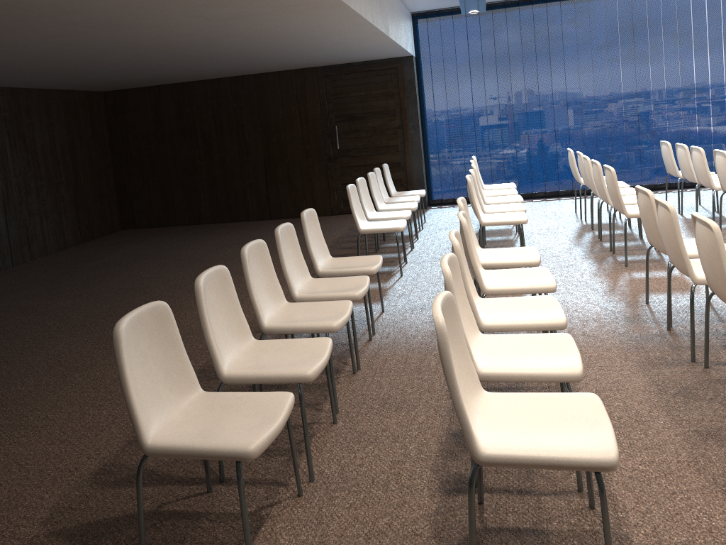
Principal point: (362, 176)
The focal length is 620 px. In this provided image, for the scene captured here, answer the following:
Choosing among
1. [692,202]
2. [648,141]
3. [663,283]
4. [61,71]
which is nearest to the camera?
[663,283]

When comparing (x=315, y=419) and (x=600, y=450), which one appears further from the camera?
(x=315, y=419)

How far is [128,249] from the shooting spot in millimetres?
9003

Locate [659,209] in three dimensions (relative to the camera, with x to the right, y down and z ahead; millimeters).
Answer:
(1769, 198, 3712)

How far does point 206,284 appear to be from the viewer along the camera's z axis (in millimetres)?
2893

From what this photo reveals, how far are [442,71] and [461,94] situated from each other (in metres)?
0.50

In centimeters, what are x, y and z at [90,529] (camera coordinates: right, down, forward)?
(-110, 142, 251)

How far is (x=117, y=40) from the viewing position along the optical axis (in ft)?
18.4

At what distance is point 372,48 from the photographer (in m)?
8.30

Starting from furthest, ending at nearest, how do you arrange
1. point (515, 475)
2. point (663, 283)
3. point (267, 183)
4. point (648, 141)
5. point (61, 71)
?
point (267, 183) > point (648, 141) > point (61, 71) > point (663, 283) > point (515, 475)

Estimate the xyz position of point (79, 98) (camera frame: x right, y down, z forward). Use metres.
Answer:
(-4.65, -1.27, 10.19)

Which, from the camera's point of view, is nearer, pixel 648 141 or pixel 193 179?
pixel 648 141

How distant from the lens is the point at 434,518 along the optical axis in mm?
2367

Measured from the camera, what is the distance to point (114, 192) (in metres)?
10.9

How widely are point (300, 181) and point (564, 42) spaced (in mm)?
4722

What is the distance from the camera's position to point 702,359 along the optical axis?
3.52 m

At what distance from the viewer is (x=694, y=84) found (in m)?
9.32

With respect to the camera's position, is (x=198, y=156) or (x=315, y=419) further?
(x=198, y=156)

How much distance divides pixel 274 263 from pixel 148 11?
3438 millimetres

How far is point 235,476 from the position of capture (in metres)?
2.79

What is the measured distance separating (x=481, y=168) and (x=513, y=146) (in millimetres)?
609

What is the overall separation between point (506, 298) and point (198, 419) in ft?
5.89

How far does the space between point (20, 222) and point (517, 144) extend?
7419 millimetres
